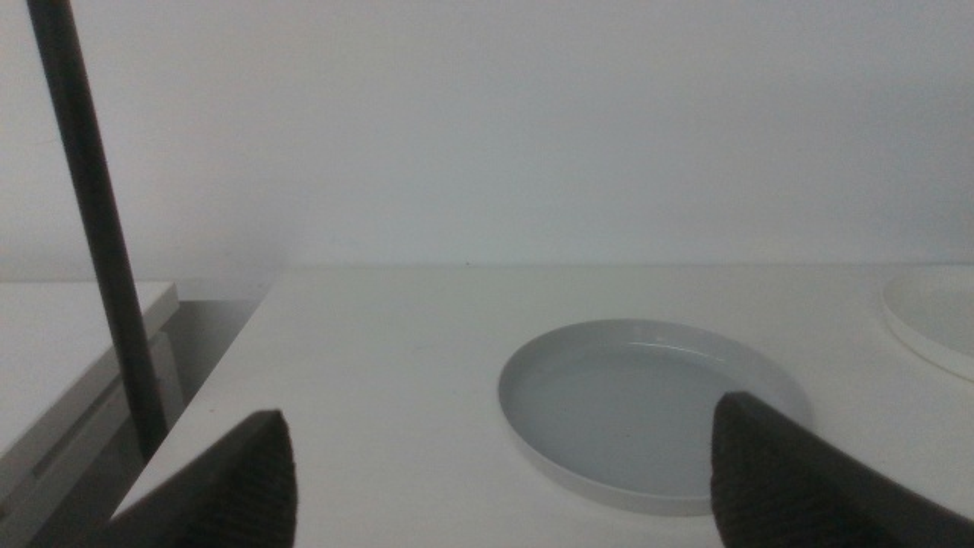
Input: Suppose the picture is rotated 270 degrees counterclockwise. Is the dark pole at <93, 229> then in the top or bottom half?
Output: top
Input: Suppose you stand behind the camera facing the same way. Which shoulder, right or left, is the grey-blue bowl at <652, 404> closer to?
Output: right
